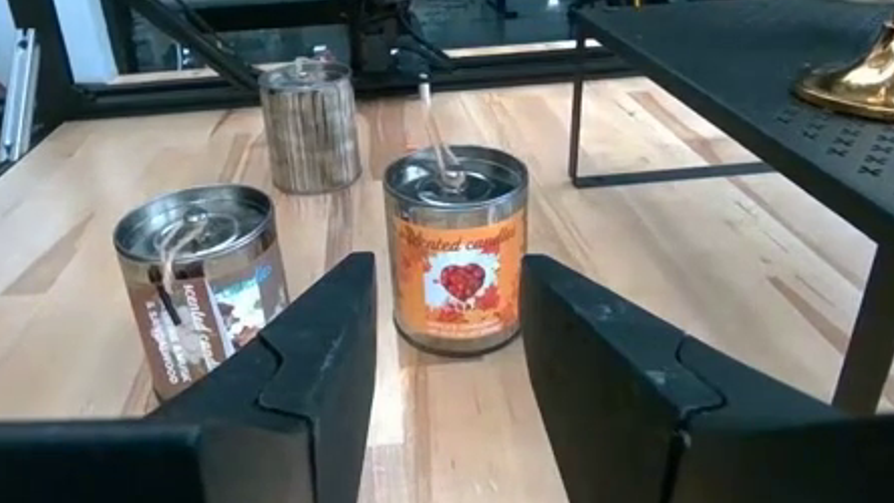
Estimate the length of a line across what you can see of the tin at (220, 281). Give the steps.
Actual size: about 7.0 cm
Opposite edges: (131, 306), (280, 265)
Size in the image = sqrt((280 - 131)^2 + (306 - 265)^2) = 155 px
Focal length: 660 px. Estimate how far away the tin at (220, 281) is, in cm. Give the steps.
Distance from the camera = focal length * actual size / size in the image = 660 * 7.0 / 155 = 29.8 cm
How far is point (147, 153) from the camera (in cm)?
67.2
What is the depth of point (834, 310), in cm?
36.6
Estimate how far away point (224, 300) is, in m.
0.294
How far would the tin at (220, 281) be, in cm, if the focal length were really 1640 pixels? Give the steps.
Distance from the camera = focal length * actual size / size in the image = 1640 * 7.0 / 155 = 74.1 cm
